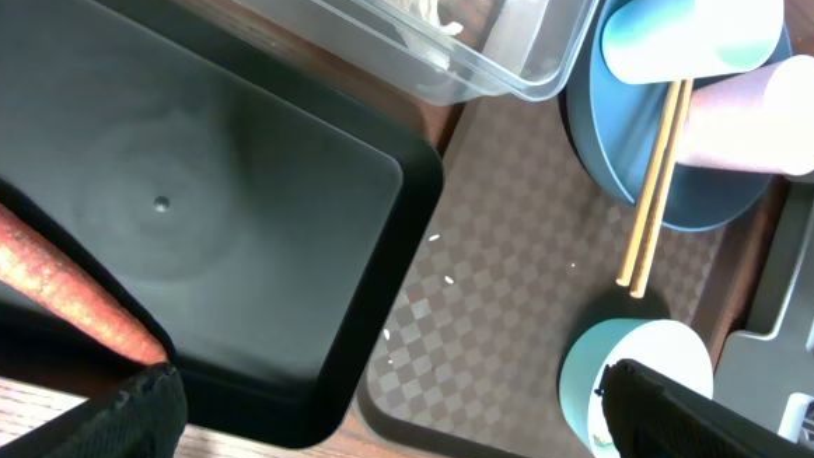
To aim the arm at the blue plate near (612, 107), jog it 17.0 centimeters to the right and 0.1 centimeters up.
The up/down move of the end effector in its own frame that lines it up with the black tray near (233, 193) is 2.7 centimeters down.
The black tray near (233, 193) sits 19.6 centimeters from the gripper's fingertips.
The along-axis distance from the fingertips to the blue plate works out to 28.1 centimeters.
